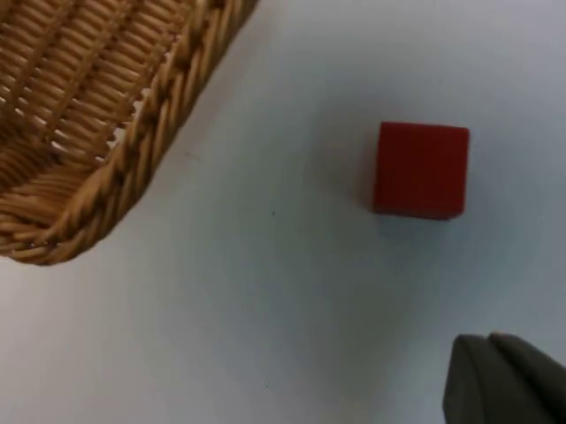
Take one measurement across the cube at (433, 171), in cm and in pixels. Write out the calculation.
Physical size ≈ 4.8 cm
Edges: (377, 168), (466, 174)
Size in the image = √((466 - 377)² + (174 - 168)²) = 89 px
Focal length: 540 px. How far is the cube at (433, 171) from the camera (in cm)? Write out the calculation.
Distance from the camera = focal length · physical size / size in the image = 540 · 4.8 / 89 = 29.1 cm
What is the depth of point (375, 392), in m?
0.340
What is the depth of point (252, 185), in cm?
36.3
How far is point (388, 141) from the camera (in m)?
0.305
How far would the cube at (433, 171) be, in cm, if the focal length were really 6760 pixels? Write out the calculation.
Distance from the camera = focal length · physical size / size in the image = 6760 · 4.8 / 89 = 364.6 cm
